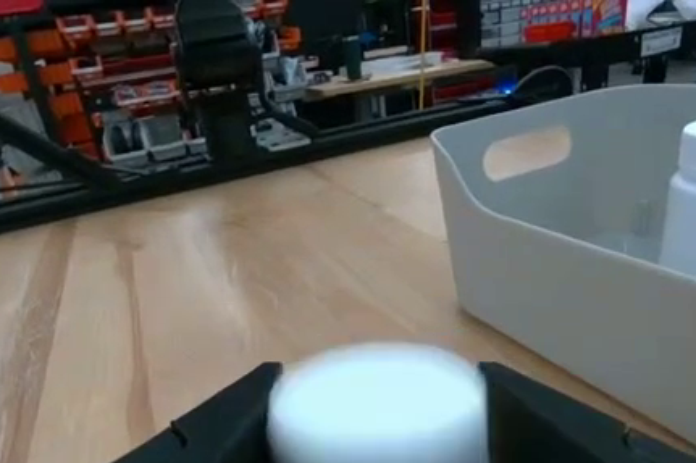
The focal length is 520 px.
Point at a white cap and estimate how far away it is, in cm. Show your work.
Location: (377, 423)
Edges: (273, 451), (485, 435)
Size in pixels = √((485 - 273)² + (451 - 435)²) = 213 px
Actual size ≈ 3.3 cm
Depth = focal length · actual size / size in pixels = 520 · 3.3 / 213 = 8.1 cm
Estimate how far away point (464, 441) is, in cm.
7.8
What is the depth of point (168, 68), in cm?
183.5
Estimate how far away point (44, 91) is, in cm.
200.3
